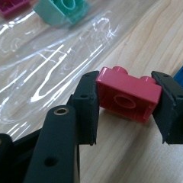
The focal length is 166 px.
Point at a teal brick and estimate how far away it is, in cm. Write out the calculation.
Pixel: (62, 10)
Endpoints: (37, 13), (85, 13)
Apparent span = 85 − 37 = 48 px
Physical span ≈ 4.4 cm
Distance from the camera = focal length × physical span ÷ apparent span = 166 × 4.4 ÷ 48 = 15.2 cm
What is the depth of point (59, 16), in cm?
14.2
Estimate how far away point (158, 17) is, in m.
0.160
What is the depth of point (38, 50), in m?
0.140
